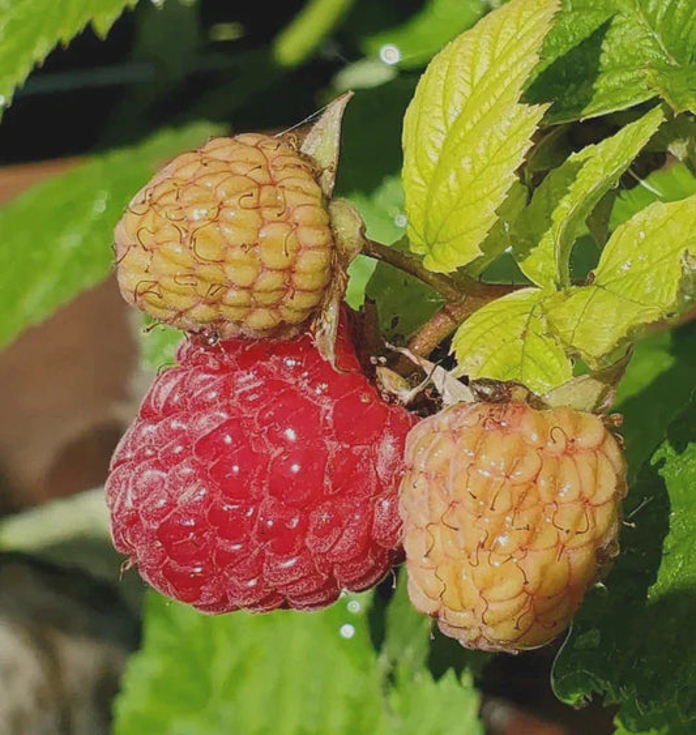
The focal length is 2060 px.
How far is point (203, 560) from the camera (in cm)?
15.1
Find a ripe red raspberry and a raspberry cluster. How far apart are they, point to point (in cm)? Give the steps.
Ripe red raspberry: at (260, 477), depth ≈ 15.0 cm
Raspberry cluster: at (325, 436), depth ≈ 14.9 cm
Offset in the image plane ≈ 0.6 cm
Depth offset = 15.0 - 14.9 = 0.1 cm
Distance = √(offset in the image plane² + depth offset²) = √(0.6² + 0.1²) = 0.6 cm
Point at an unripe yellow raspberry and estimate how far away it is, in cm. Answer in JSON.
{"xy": [509, 520], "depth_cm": 13.8}
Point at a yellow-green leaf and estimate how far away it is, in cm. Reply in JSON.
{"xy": [575, 201], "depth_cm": 15.1}
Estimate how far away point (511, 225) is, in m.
0.156
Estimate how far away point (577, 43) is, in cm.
16.6
